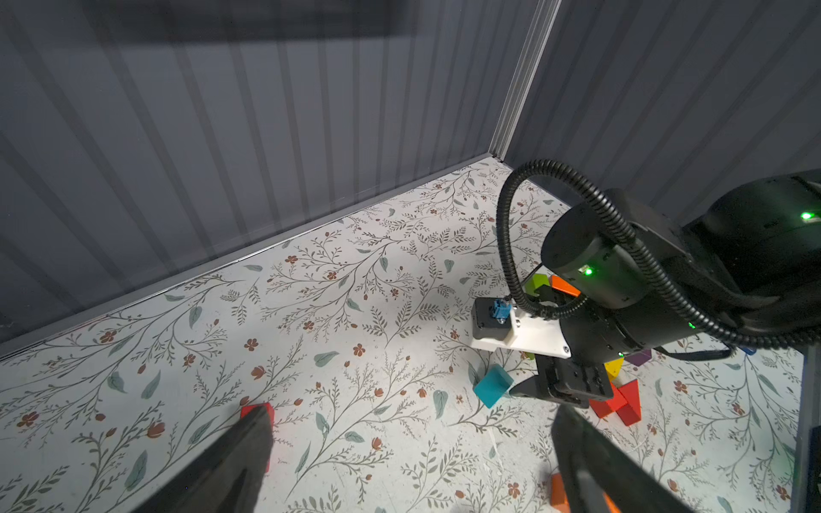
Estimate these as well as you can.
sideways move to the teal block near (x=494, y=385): Right 10.9 centimetres
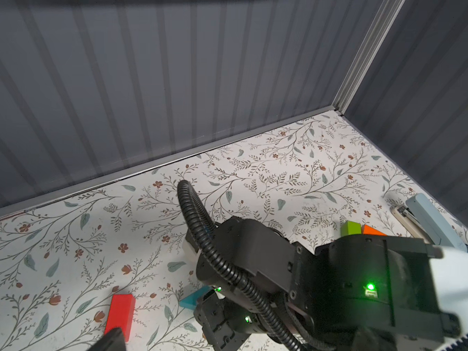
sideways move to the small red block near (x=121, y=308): Left 17.2 centimetres
